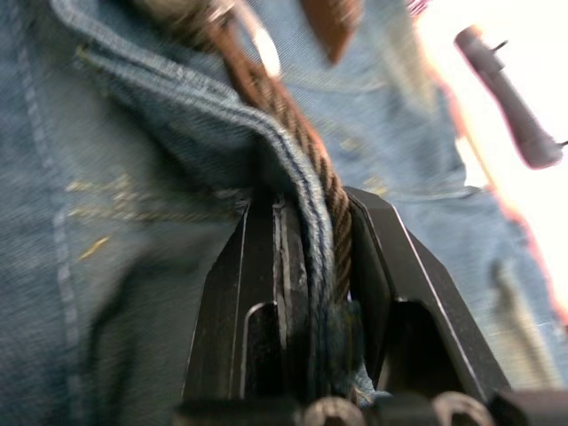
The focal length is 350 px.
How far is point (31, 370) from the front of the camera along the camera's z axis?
7.6 cm

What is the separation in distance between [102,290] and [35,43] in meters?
0.075

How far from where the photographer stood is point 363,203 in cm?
7.6

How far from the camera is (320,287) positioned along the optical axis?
0.221ft

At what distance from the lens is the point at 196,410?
0.049 meters

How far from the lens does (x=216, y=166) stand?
96 mm

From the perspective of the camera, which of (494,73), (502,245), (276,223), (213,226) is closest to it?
(276,223)

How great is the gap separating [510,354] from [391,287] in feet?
0.854

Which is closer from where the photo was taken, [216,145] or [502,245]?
[216,145]

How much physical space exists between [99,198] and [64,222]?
1.1cm

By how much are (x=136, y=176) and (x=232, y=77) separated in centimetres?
4.3

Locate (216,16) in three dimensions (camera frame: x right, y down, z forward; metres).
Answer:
(-0.017, -0.049, 0.089)

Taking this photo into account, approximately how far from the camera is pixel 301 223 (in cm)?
7.4

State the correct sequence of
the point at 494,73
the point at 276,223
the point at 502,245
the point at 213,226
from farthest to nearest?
the point at 494,73 > the point at 502,245 > the point at 213,226 > the point at 276,223

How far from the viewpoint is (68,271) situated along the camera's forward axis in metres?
0.087

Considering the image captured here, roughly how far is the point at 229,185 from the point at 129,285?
3.9 cm

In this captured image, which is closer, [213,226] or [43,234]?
[43,234]

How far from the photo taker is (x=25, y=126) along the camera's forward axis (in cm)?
9.5

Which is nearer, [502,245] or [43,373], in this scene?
[43,373]

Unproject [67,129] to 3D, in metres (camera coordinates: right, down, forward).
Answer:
(-0.061, -0.023, 0.099)

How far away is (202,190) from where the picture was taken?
0.112 m

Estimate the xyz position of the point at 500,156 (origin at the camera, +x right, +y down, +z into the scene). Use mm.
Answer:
(277, -66, 442)

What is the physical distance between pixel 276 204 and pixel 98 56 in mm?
55
